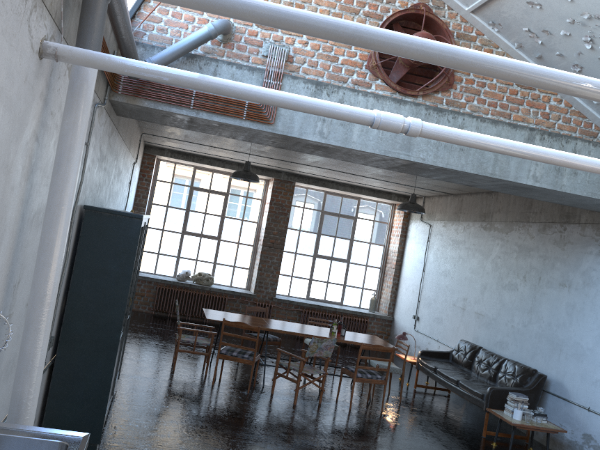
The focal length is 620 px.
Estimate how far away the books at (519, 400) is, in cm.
857.2
